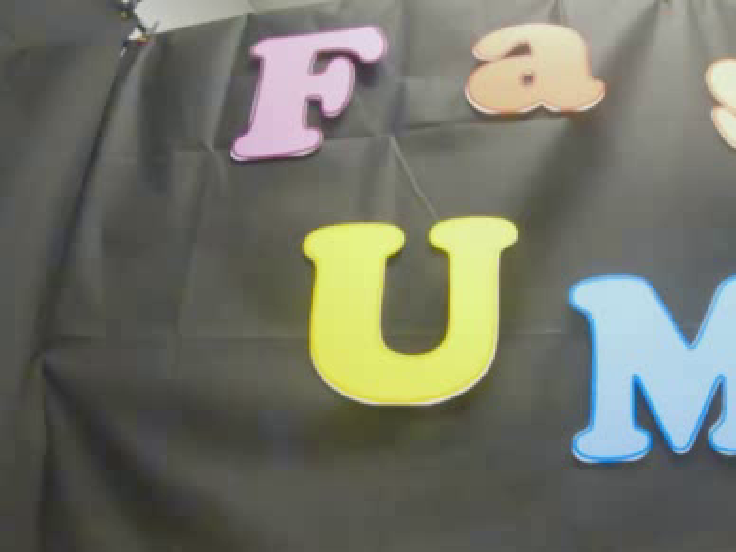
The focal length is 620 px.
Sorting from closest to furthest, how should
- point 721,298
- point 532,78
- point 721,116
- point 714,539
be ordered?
point 714,539 < point 721,298 < point 721,116 < point 532,78

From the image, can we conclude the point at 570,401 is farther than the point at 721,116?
No

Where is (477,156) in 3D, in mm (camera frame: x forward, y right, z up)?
(1086, 193, 252)

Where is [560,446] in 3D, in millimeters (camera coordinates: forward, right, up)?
(842, 285, -289)

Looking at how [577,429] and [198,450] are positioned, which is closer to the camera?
[577,429]

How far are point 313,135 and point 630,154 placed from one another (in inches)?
24.18

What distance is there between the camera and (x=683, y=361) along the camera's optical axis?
84.2cm

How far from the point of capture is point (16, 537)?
845 mm

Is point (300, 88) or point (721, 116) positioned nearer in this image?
point (721, 116)

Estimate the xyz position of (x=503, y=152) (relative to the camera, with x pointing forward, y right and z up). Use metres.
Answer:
(1.076, 0.241, 0.261)

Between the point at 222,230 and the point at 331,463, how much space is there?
531mm

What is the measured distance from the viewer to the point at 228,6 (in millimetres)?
2895

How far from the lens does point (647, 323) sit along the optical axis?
0.880 m

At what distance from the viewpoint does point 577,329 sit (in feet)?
2.970

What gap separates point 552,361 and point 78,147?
1091 millimetres

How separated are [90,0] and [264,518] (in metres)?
1.455

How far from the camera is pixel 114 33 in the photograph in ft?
4.637

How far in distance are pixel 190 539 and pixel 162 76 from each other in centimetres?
117.2

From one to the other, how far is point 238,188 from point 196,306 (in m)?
0.276

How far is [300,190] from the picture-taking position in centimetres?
113.2

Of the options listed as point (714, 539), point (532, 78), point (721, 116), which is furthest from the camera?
point (532, 78)

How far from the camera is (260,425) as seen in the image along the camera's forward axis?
955 millimetres

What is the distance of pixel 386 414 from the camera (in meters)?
0.921
